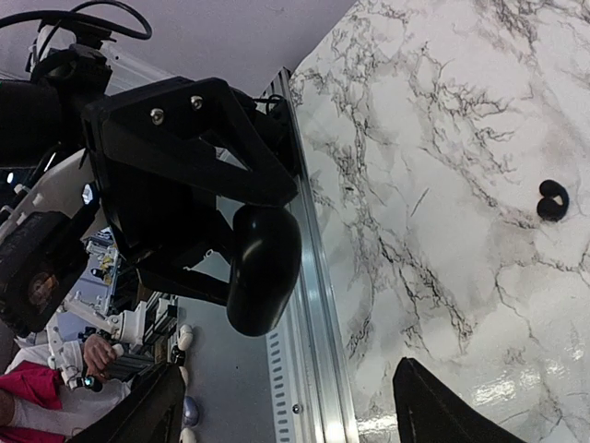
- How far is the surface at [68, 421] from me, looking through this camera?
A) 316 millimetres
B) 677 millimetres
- B)
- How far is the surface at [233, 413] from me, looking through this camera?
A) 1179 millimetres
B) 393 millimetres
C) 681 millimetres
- B)
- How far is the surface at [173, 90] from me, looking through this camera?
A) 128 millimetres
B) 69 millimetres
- A)
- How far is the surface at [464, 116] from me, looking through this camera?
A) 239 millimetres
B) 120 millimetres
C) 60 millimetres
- A)
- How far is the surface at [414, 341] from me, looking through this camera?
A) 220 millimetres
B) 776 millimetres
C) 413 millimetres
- A)
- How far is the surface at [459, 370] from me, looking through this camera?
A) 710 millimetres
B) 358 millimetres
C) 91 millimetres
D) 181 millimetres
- D)
